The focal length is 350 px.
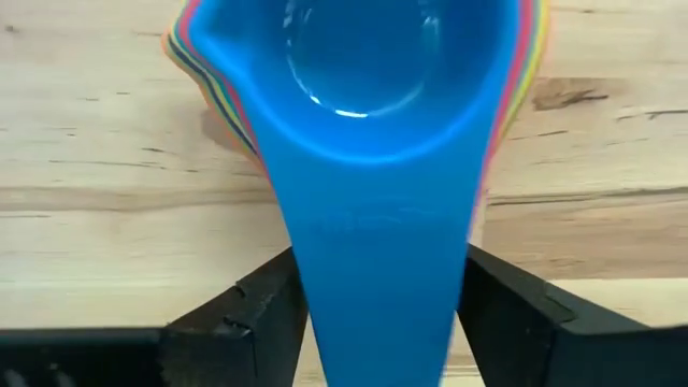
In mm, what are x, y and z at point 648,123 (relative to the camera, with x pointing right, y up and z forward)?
(125, 30, 144)

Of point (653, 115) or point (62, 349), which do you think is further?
point (653, 115)

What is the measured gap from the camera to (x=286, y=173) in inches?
2.66

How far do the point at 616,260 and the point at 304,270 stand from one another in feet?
0.512

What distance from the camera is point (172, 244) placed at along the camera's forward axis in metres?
0.145

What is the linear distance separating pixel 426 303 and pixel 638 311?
14.9cm

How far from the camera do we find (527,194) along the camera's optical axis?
5.84 inches

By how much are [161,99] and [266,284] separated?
0.096 metres

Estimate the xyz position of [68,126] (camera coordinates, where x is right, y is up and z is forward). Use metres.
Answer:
(-0.108, 0.026, 0.132)

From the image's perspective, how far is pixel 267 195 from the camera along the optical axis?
0.142 m

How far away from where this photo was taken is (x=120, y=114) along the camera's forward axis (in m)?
0.132

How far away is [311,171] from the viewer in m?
0.068

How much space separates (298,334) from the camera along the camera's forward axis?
0.288 feet

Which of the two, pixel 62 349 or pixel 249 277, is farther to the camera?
pixel 249 277

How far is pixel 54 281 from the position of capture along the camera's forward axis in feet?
0.478

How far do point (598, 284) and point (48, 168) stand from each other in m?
0.241

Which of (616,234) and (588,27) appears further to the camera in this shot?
(616,234)
